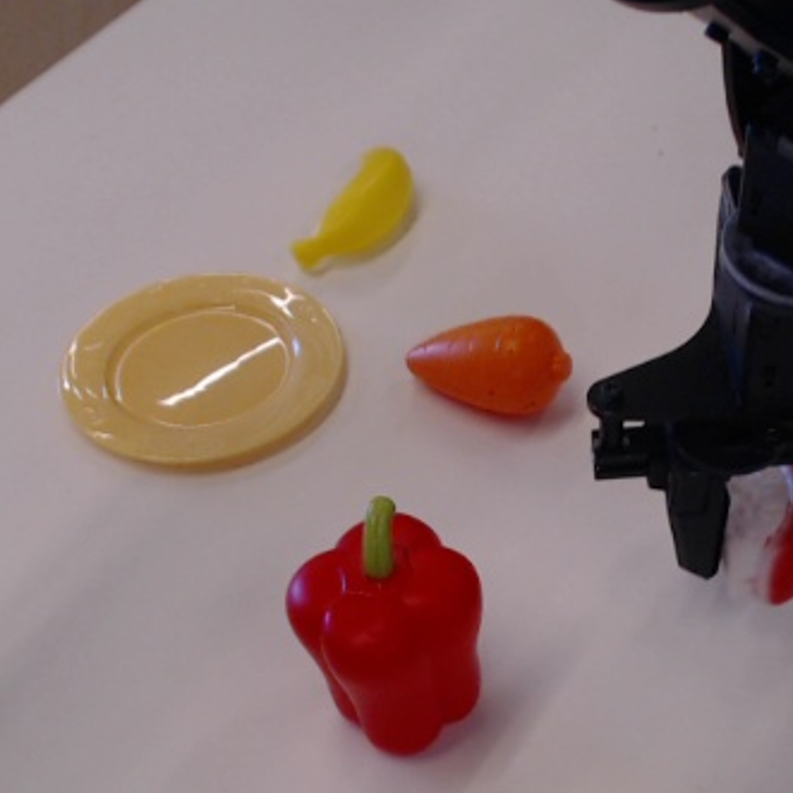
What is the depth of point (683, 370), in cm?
37.9
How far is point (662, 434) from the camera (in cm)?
38.7
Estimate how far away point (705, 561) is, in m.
0.41
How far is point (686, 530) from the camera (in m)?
0.40
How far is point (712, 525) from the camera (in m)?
0.40
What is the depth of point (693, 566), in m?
0.41
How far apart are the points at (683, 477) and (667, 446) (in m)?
0.009
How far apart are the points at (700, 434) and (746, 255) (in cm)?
5.7
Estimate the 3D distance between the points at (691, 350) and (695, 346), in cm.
0.2
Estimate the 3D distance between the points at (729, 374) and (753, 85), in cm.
8.2
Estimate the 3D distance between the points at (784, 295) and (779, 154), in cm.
3.3
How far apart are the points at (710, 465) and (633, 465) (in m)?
0.02
